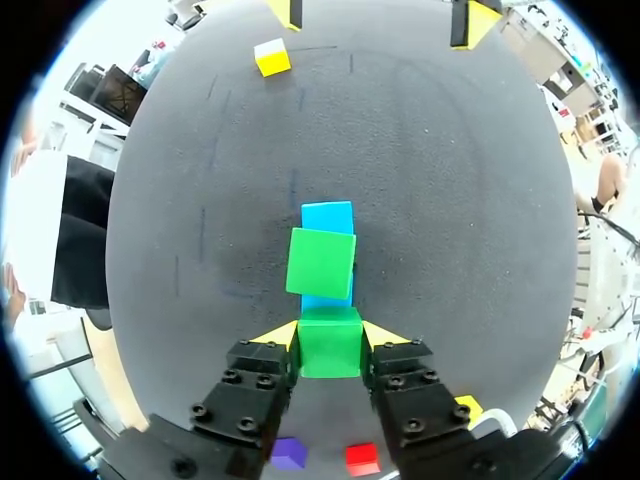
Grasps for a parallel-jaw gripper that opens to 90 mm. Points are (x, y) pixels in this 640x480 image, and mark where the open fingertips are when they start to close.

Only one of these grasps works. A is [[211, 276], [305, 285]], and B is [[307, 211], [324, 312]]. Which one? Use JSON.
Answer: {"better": "B", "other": "finger_hits_object"}

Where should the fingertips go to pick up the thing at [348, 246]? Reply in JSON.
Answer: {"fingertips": [[283, 258], [369, 264]]}

